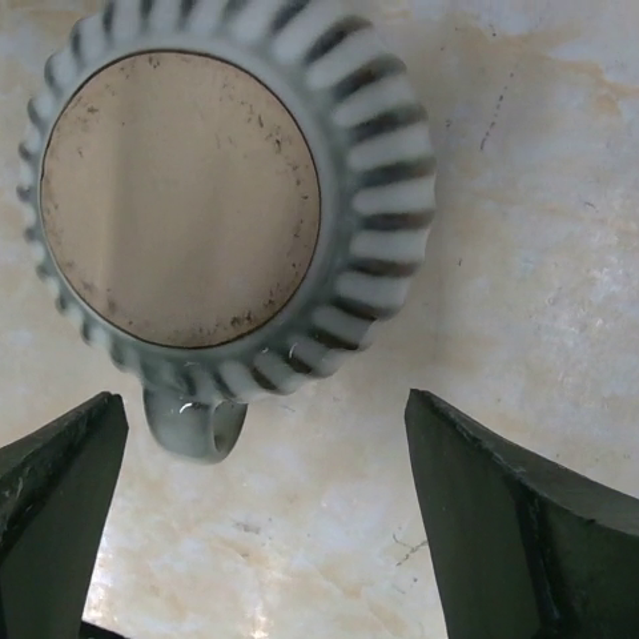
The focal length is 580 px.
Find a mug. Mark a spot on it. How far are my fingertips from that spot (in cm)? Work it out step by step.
Where the fingertips would meet: at (264, 403), depth ≈ 14.9 cm
Mug: at (269, 160), depth ≈ 10.7 cm
Forward = object depth - fingertip depth = 10.7 - 14.9 = -4.2 cm
Right of the fingertips ≈ 0.2 cm
Down from the fingertips ≈ -5.1 cm
Distance = √(forward² + right² + down²) = √((-4.2)² + 0.2² + (-5.1)²) = 6.6 cm
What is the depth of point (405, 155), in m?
0.11
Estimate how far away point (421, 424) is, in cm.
13.5
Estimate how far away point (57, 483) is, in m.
0.10
